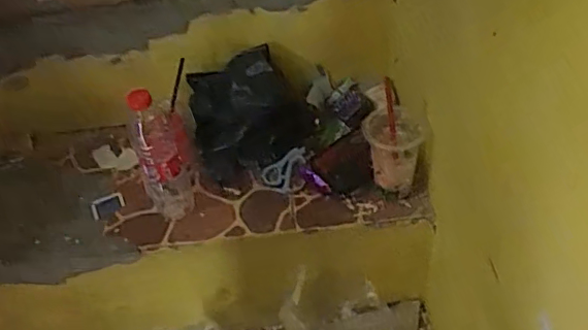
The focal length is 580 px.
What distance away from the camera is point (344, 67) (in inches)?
47.26

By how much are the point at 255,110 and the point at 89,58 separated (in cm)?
35.4

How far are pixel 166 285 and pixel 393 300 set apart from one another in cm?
40.6

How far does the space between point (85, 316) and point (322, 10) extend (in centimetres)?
71.5

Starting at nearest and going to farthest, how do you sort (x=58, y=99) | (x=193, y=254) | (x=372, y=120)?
(x=372, y=120) < (x=193, y=254) < (x=58, y=99)

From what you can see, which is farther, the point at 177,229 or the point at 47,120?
the point at 47,120

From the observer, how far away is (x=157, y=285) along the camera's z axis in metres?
1.03

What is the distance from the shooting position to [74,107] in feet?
3.91

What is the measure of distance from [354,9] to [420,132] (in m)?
0.33

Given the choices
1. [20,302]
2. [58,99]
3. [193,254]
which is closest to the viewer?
[193,254]

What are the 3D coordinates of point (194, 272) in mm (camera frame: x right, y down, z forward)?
(-170, 184, 1000)

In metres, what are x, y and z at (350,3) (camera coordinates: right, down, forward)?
(0.103, -0.296, 1.072)

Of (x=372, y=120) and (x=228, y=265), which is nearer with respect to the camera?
(x=372, y=120)

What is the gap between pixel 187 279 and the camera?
1012 millimetres

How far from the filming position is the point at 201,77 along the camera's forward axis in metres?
1.04

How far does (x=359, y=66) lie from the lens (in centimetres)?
120.1

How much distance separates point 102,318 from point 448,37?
2.739ft

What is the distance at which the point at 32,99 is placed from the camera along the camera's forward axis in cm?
120.0

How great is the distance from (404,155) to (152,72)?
0.53m

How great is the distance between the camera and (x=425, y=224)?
920mm

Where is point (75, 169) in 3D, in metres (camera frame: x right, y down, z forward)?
(-0.420, 0.009, 1.126)

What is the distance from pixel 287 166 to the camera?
99.4 centimetres
